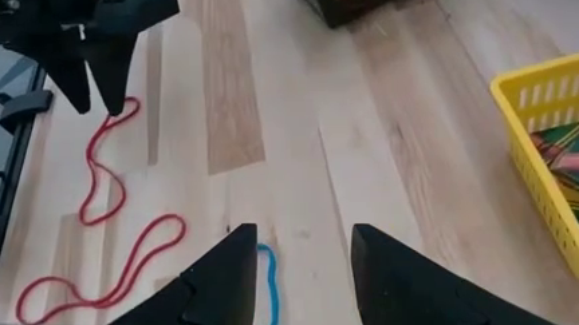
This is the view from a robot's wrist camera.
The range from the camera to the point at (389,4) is 38.5 cm.
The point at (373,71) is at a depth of 34.7 cm.
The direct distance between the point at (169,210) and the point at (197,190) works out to 2.6 cm.
